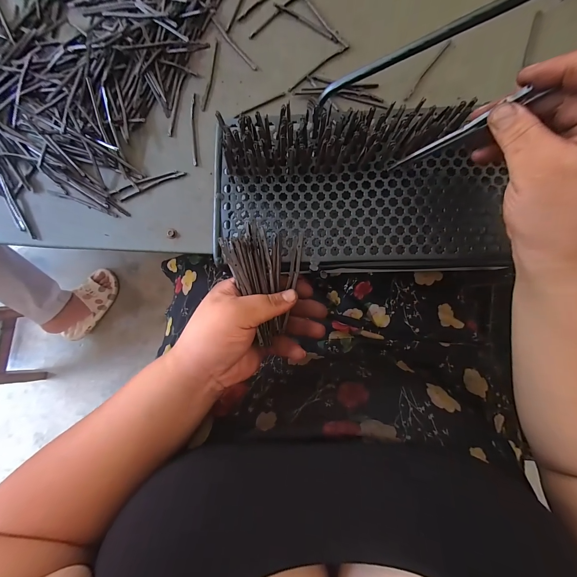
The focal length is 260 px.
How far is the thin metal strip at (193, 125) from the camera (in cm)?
34.0
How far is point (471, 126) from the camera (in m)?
0.194
